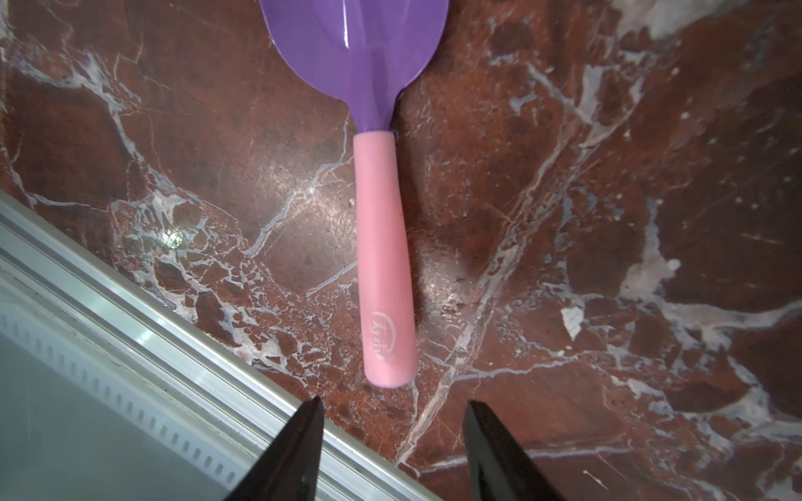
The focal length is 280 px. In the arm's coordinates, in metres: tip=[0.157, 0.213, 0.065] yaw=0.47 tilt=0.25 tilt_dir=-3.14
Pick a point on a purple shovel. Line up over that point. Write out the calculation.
Purple shovel: pixel (357, 47)
Going straight down, the gripper lands at: (408, 352)
Gap right in the picture ≈ -0.027 m
Gap up in the picture ≈ 0.111 m
Picture right, in the arm's axes = (cos(yaw), sin(yaw)) = (cos(0.47), sin(0.47)) = (0.892, 0.453)
Picture up, in the arm's axes = (-sin(yaw), cos(yaw)) = (-0.453, 0.892)
Move = gap right · picture right + gap up · picture up = -0.027 · (0.892, 0.453) + 0.111 · (-0.453, 0.892) = (-0.074, 0.087) m
Target = tip + move = (0.157, 0.213) + (-0.074, 0.087) = (0.083, 0.300) m
Length of the move = √((-0.074)² + 0.087²) = 0.114 m
Lined up before the move (within 0.02 m)? 0.114 ≥ 0.02, so no
